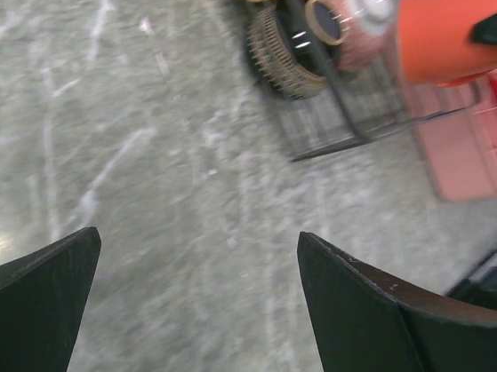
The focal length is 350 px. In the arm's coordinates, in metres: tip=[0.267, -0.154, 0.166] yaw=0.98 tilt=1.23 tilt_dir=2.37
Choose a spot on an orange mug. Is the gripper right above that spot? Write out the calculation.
Orange mug: pixel (446, 35)
Going straight down, the gripper lands at: (117, 268)
Error right in the image ≈ 0.208 m
Error up in the image ≈ 0.182 m
Image right, in the arm's axes = (cos(yaw), sin(yaw)) = (cos(0.98), sin(0.98)) = (0.557, 0.830)
Image up, in the arm's axes = (-sin(yaw), cos(yaw)) = (-0.830, 0.557)
Move = error right × image right + error up × image up = 0.208 × (0.557, 0.830) + 0.182 × (-0.830, 0.557) = (-0.035, 0.274) m
Goal = tip + move = (0.267, -0.154) + (-0.035, 0.274) = (0.232, 0.120) m
Distance to move = √((-0.035)² + 0.274²) = 0.276 m
Lined up (within 0.02 m)? 0.276 ≥ 0.02, so no
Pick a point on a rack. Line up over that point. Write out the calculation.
Rack: pixel (361, 109)
Going straight down, the gripper lands at: (117, 268)
Error right in the image ≈ 0.312 m
Error up in the image ≈ 0.232 m
Image right, in the arm's axes = (cos(yaw), sin(yaw)) = (cos(0.98), sin(0.98)) = (0.557, 0.830)
Image up, in the arm's axes = (-sin(yaw), cos(yaw)) = (-0.830, 0.557)
Move = error right × image right + error up × image up = 0.312 × (0.557, 0.830) + 0.232 × (-0.830, 0.557) = (-0.019, 0.388) m
Goal = tip + move = (0.267, -0.154) + (-0.019, 0.388) = (0.248, 0.234) m
Distance to move = √((-0.019)² + 0.388²) = 0.388 m
Lined up before moving (within 0.02 m)? 0.388 ≥ 0.02, so no
